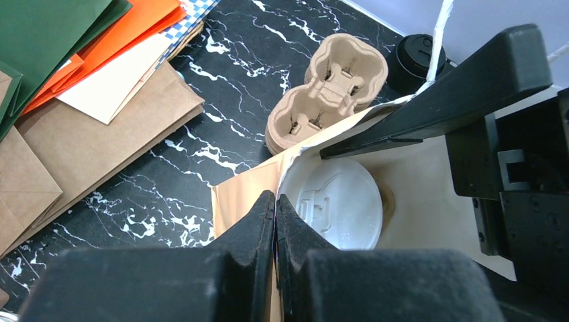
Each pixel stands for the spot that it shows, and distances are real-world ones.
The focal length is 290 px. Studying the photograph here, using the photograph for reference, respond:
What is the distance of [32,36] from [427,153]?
0.471 meters

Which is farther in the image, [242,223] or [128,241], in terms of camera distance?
[128,241]

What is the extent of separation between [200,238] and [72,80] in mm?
262

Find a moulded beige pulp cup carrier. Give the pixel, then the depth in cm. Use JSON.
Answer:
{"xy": [329, 94], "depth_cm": 36.6}

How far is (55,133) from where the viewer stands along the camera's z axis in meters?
0.365

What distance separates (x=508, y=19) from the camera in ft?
1.597

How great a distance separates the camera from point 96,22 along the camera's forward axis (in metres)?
0.380

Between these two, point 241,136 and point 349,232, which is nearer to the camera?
point 349,232

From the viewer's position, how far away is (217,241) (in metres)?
0.086

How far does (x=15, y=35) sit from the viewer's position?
36.0 cm

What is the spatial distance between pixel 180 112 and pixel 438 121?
0.336 metres

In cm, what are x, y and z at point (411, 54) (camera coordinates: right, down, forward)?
(21.2, -17.5, 46.0)

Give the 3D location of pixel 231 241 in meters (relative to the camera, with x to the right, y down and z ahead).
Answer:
(-0.014, 0.023, 0.085)

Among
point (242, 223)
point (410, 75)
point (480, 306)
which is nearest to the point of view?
point (480, 306)

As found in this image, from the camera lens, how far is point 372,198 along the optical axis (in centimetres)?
21.2

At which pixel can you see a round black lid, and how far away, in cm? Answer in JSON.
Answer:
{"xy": [419, 54], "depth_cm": 46.5}

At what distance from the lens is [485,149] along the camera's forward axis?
5.43 inches

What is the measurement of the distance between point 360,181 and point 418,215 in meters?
0.070

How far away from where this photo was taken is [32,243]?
351mm
